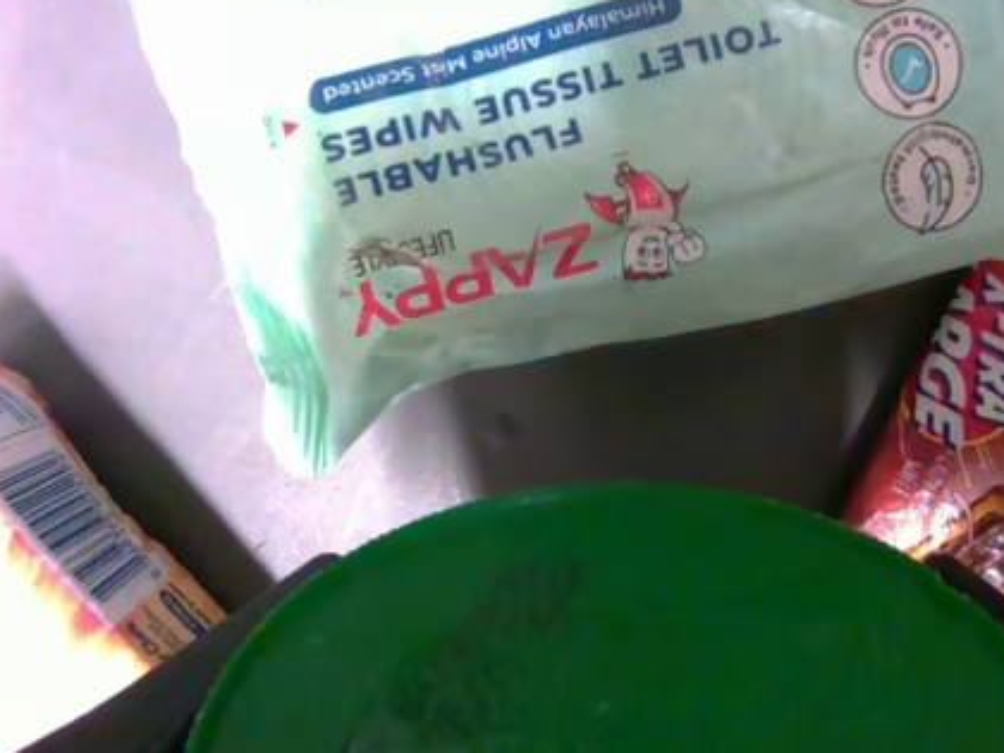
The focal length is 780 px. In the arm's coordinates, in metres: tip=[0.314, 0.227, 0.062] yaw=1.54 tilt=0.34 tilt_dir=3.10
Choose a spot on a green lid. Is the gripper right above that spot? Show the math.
Green lid: at (639, 622)
Spot straight below the gripper: (608, 491)
Offset right in the image ≈ 0.003 m
Offset up in the image ≈ 0.012 m (measured in the arm's xy plane; from this camera angle, the point appears below the landing spot)
Image right, in the arm's axes = (cos(yaw), sin(yaw)) = (cos(1.54), sin(1.54)) = (0.031, 1.000)
Image up, in the arm's axes = (-sin(yaw), cos(yaw)) = (-1.000, 0.031)
Move = offset right × image right + offset up × image up = 0.003 × (0.031, 1.000) + 0.012 × (-1.000, 0.031) = (-0.012, 0.003) m
Target = tip + move = (0.314, 0.227) + (-0.012, 0.003) = (0.302, 0.230) m
Length of the move = √((-0.012)² + 0.003²) = 0.012 m
Lined up (within 0.02 m)? 0.012 < 0.02, so yes
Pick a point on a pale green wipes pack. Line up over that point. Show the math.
Pale green wipes pack: at (579, 123)
Spot straight below the gripper: (608, 491)
Offset right in the image ≈ -0.005 m
Offset up in the image ≈ 0.059 m
Image right, in the arm's axes = (cos(yaw), sin(yaw)) = (cos(1.54), sin(1.54)) = (0.031, 1.000)
Image up, in the arm's axes = (-sin(yaw), cos(yaw)) = (-1.000, 0.031)
Move = offset right × image right + offset up × image up = -0.005 × (0.031, 1.000) + 0.059 × (-1.000, 0.031) = (-0.059, -0.003) m
Target = tip + move = (0.314, 0.227) + (-0.059, -0.003) = (0.255, 0.224) m
Length of the move = √((-0.059)² + (-0.003)²) = 0.059 m
Lined up before moving (within 0.02 m)? 0.059 ≥ 0.02, so no
